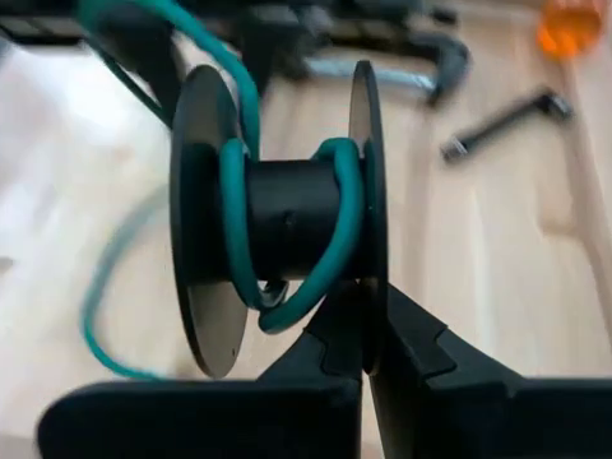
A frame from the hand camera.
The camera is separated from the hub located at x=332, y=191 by 0.099 metres.
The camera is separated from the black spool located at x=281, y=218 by 0.097 metres.
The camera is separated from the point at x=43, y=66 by 0.403 metres.
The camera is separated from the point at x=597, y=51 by 0.344 metres.
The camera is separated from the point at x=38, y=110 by 0.371 metres.
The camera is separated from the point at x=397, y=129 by 0.321 metres.
